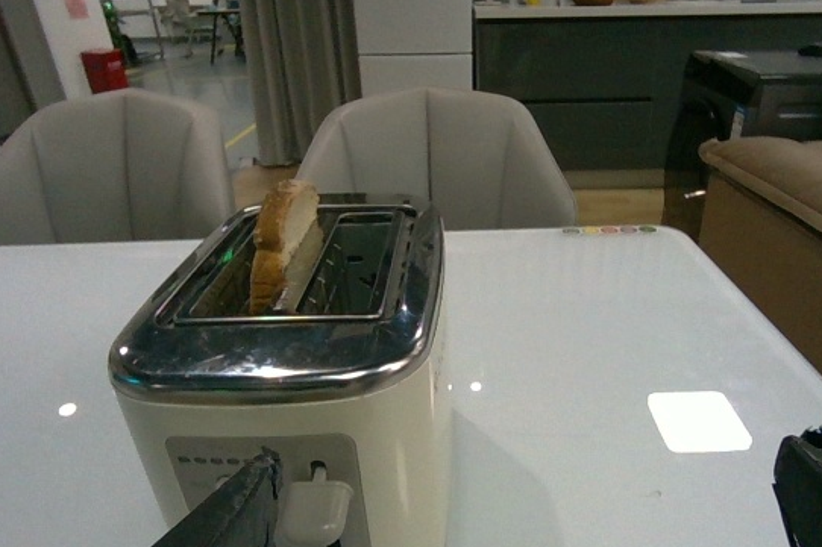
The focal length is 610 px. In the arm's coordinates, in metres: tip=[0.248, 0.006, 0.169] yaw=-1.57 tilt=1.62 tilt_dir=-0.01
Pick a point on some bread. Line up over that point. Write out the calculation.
Bread: at (282, 241)
Where the gripper would land: below the picture
Gap right in the picture ≈ -0.103 m
Gap up in the picture ≈ 0.236 m
Picture right, in the arm's axes = (cos(yaw), sin(yaw)) = (cos(-1.57), sin(-1.57)) = (0.001, -1.000)
Picture up, in the arm's axes = (-sin(yaw), cos(yaw)) = (1.000, 0.001)
Move = gap right × picture right + gap up × picture up = -0.103 × (0.001, -1.000) + 0.236 × (1.000, 0.001) = (0.236, 0.103) m
Goal = tip + move = (0.248, 0.006) + (0.236, 0.103) = (0.484, 0.109) m
Distance to move = √(0.236² + 0.103²) = 0.257 m
Lined up before moving (within 0.02 m)? 0.257 ≥ 0.02, so no
